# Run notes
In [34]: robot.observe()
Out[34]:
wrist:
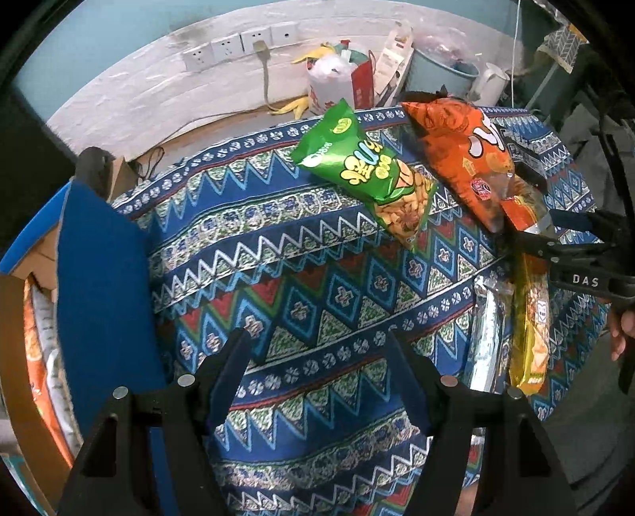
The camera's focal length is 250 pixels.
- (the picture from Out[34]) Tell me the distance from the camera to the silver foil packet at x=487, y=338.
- 16.0 cm
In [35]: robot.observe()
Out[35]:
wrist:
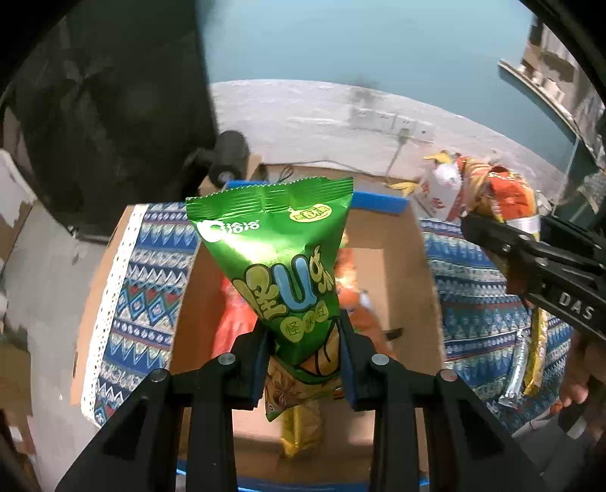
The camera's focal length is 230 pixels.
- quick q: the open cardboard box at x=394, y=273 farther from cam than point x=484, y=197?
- Yes
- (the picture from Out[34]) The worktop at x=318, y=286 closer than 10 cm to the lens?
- No
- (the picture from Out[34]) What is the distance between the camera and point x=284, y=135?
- 21.7 cm
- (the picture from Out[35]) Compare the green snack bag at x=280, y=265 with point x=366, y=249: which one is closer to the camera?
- The green snack bag at x=280, y=265
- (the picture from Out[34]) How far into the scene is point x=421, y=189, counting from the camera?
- 18.8 cm
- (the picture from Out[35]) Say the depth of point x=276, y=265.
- 8.6 cm
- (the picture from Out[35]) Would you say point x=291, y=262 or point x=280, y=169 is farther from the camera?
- Point x=280, y=169
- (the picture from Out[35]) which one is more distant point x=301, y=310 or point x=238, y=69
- Point x=238, y=69
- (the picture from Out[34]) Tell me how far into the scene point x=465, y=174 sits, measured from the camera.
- 19.1 cm
